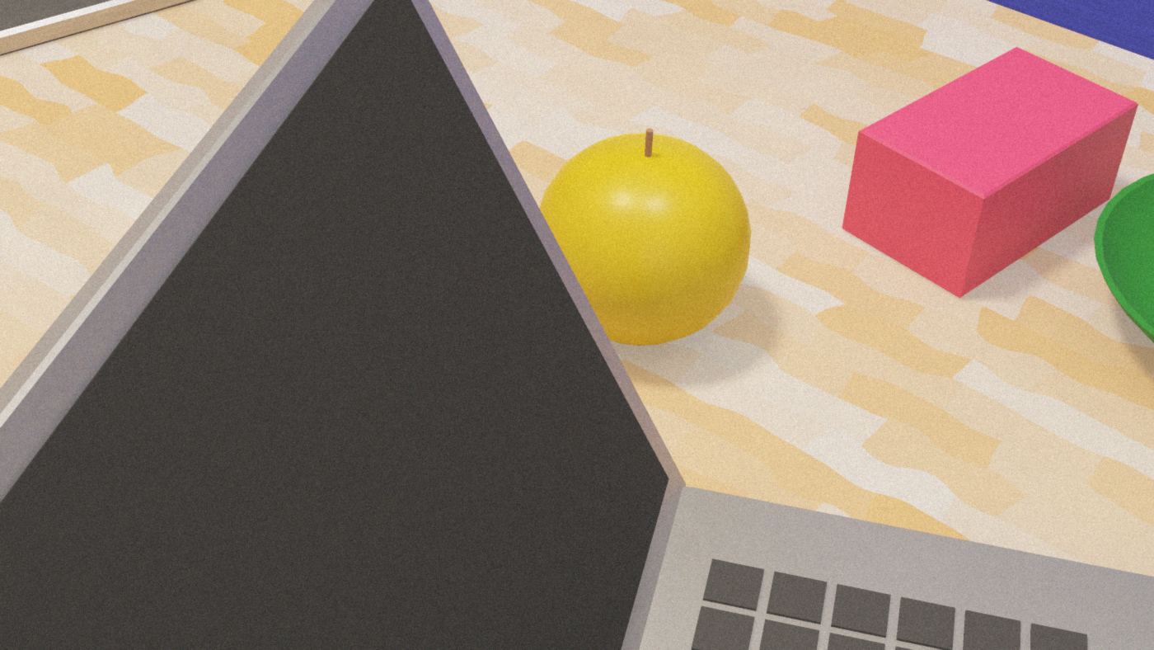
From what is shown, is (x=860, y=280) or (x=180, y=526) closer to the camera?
(x=180, y=526)

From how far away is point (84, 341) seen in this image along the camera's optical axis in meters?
0.269

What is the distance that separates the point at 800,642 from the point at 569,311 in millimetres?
116

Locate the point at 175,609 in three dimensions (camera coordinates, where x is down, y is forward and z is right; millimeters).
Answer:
(51, 275, -72)

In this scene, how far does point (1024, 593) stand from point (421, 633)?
20.6 cm

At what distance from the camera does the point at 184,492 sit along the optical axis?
0.283 metres

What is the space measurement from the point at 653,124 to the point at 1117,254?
0.206 m

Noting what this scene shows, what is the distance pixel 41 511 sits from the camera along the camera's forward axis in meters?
0.252

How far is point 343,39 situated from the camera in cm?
36.3

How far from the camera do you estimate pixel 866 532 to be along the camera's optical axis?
1.562 feet

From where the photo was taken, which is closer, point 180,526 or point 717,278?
point 180,526

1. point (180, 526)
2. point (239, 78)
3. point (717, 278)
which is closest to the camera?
point (180, 526)

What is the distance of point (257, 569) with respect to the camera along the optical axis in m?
0.297

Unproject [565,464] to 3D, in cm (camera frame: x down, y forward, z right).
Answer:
(3.8, 41.9, -0.3)

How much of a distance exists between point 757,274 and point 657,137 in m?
0.083

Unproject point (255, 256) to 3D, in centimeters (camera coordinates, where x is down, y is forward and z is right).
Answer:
(-1.4, 31.6, -6.6)

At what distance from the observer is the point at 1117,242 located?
1.918 ft

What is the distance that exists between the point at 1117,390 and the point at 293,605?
13.82 inches

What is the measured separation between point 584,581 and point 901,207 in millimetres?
242

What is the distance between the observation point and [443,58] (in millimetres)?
404

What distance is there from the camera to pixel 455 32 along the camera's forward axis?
0.736 meters

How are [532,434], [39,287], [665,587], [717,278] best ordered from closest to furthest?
1. [532,434]
2. [665,587]
3. [717,278]
4. [39,287]

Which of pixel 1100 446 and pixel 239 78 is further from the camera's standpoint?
pixel 239 78
